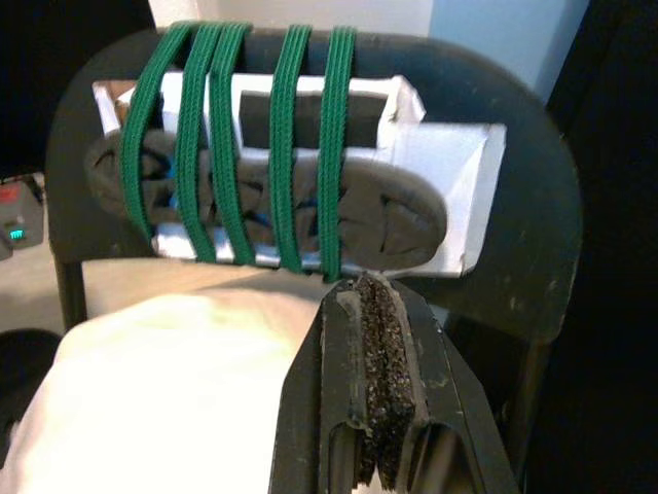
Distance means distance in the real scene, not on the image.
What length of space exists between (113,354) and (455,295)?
0.791 ft

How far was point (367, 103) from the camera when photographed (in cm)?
24.4

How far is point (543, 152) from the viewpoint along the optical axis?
0.249m

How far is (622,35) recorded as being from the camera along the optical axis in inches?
12.15

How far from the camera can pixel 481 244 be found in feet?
0.895

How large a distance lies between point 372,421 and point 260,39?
27.1 cm

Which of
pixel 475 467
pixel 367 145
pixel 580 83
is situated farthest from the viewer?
pixel 580 83

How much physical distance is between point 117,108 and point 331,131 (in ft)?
0.513

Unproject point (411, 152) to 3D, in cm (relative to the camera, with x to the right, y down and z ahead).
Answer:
(4.8, -5.2, 24.1)

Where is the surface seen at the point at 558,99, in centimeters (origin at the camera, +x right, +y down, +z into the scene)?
(20.7, -12.9, 37.2)

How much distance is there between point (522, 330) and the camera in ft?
0.988

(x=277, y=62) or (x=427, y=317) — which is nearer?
(x=427, y=317)

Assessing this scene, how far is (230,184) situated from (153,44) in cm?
11.8

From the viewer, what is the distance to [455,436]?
0.063m

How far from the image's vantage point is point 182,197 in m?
0.281

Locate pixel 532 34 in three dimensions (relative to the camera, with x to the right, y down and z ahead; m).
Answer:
(0.166, -0.170, 0.338)

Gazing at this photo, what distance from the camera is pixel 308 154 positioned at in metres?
0.260

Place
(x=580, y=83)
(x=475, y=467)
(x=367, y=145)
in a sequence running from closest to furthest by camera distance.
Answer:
(x=475, y=467) < (x=367, y=145) < (x=580, y=83)

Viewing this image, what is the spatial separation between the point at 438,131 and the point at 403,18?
0.136 m

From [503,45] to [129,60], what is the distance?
0.941ft

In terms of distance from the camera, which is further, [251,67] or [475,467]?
[251,67]

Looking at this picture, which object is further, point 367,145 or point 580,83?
point 580,83

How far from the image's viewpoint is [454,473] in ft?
0.208
